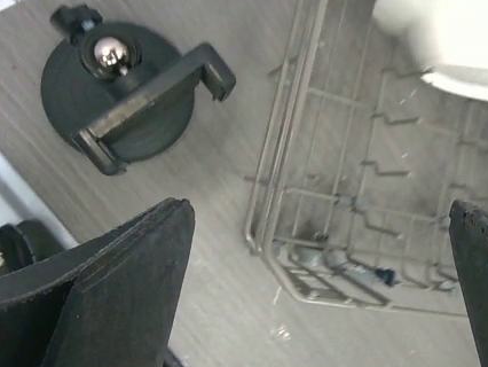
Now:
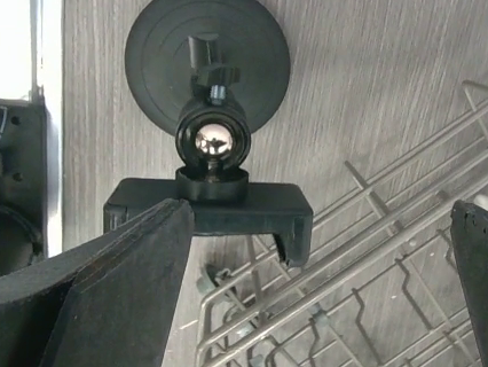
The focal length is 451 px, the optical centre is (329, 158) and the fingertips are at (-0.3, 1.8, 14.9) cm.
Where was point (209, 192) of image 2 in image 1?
[131, 81]
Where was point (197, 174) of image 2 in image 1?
[114, 78]
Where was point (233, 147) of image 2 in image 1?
[126, 48]
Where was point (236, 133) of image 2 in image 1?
[120, 38]
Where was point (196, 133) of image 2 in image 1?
[95, 58]
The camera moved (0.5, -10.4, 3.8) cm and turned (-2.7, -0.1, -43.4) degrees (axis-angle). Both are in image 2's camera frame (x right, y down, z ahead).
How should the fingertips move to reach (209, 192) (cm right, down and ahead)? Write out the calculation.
In image 1: (131, 81)
Lens distortion: small
Corrected for the turn = (131, 81) rotated by (2.7, 0.1, 43.4) degrees = (245, -56)
Disparity in y = -56 − 192 = -248 px
Pixels from centre = -56 − 158 = -214 px
Depth = (focal length × move down − pixels from centre × move ahead) ÷ disparity = (451 × (-10.4) − (-214) × 3.8) ÷ (-248) = (-4690.4 − (-813.2)) ÷ (-248) = -3877.2 ÷ (-248) = 15.6 cm
Right of the camera = (x − centre x) × depth ÷ focal length = (209 − 329) × 15.6 ÷ 451 = -4.2 cm
Down from the camera = (y − centre y) × depth ÷ focal length = (192 − 158) × 15.6 ÷ 451 = 1.2 cm
Offset = (right, down, depth) − fingertips = (-4.2, 1.2, 15.6) − (-0.3, 1.8, 14.9) = (-3.9, -0.6, 0.7) cm
Would the fingertips close on that exact spot? maybe
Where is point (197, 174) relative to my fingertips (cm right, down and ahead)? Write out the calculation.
In image 1: (114, 78)
Lens distortion: small
Corrected for the turn = (114, 78) rotated by (2.7, 0.1, 43.4) degrees = (235, -70)
Disparity in y = -70 − 174 = -244 px
Pixels from centre = -70 − 158 = -228 px
Depth = (focal length × move down − pixels from centre × move ahead) ÷ disparity = (451 × (-10.4) − (-228) × 3.8) ÷ (-244) = (-4690.4 − (-866.4)) ÷ (-244) = -3824 ÷ (-244) = 15.7 cm
Right of the camera = (x − centre x) × depth ÷ focal length = (197 − 329) × 15.7 ÷ 451 = -4.6 cm
Down from the camera = (y − centre y) × depth ÷ focal length = (174 − 158) × 15.7 ÷ 451 = 0.6 cm
Offset = (right, down, depth) − fingertips = (-4.6, 0.6, 15.7) − (-0.3, 1.8, 14.9) = (-4.3, -1.2, 0.8) cm
Would the fingertips close on that exact spot? maybe
